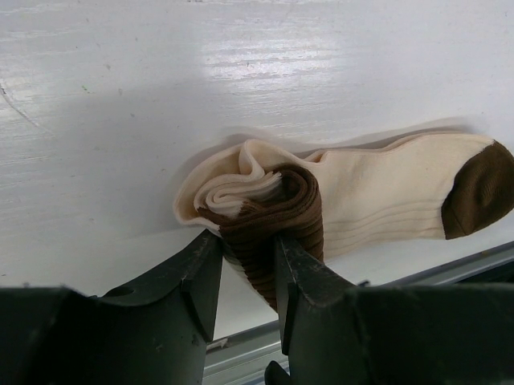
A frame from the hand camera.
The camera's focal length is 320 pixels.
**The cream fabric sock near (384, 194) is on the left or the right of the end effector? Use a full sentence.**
To grasp the cream fabric sock near (384, 194), the jaws have to slide right.

